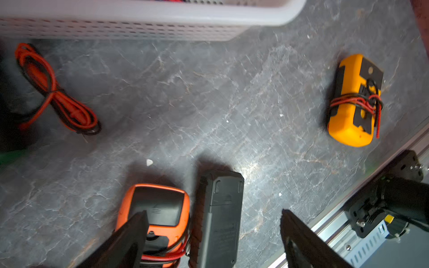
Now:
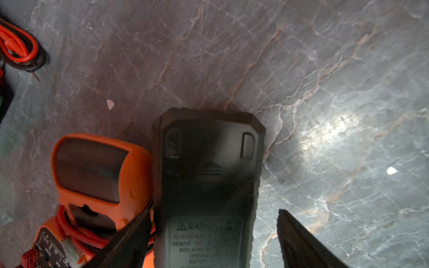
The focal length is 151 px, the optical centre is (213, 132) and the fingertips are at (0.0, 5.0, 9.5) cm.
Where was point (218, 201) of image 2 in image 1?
[230, 213]
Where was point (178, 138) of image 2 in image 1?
[219, 184]
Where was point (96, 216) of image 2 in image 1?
[155, 240]
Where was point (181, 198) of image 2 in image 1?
[217, 213]
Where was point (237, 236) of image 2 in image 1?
[235, 232]
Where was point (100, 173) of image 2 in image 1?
[168, 208]
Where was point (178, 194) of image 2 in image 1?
[216, 212]
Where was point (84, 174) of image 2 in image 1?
[155, 210]
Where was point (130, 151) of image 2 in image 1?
[184, 193]
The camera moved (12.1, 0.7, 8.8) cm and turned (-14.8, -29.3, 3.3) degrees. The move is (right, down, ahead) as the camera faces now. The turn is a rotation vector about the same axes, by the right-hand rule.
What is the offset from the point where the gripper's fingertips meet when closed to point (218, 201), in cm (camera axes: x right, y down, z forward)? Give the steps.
Match in image 1: (230, 213)
Lens distortion: small
Without the rotation = (230, 213) rotated by (14.8, 29.3, -3.3) degrees = (319, 175)
Parallax in x = 319 − 218 = 101 px
Pixels from centre = 319 − 213 = 106 px
Depth = (focal length × move right − pixels from centre × move ahead) ÷ parallax = (151 × 12.1 − 106 × 8.8) ÷ 101 = (1827.1 − 932.8) ÷ 101 = 894.3 ÷ 101 = 8.9 cm
Right of the camera ≈ 0.3 cm
Down from the camera ≈ 3.8 cm
Offset = (right, down, depth) − fingertips = (0.3, 3.8, 8.9) − (0.0, 5.0, 9.5) = (0.3, -1.2, -0.6) cm
If I closed now, would that point be between the fingertips? maybe
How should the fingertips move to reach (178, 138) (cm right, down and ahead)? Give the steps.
Match in image 1: (219, 184)
Lens distortion: small
Without the rotation = (219, 184) rotated by (14.8, 29.3, -3.3) degrees = (306, 144)
Parallax in x = 306 − 178 = 128 px
Pixels from centre = 306 − 213 = 93 px
Depth = (focal length × move right − pixels from centre × move ahead) ÷ parallax = (151 × 12.1 − 93 × 8.8) ÷ 128 = (1827.1 − 818.4) ÷ 128 = 1008.7 ÷ 128 = 7.9 cm
Right of the camera = (x − centre x) × depth ÷ focal length = (178 − 213) × 7.9 ÷ 151 = -1.8 cm
Down from the camera = (y − centre y) × depth ÷ focal length = (138 − 132) × 7.9 ÷ 151 = 0.3 cm
Offset = (right, down, depth) − fingertips = (-1.8, 0.3, 7.9) − (0.0, 5.0, 9.5) = (-1.8, -4.7, -1.6) cm
If I closed now, would that point be between the fingertips? no
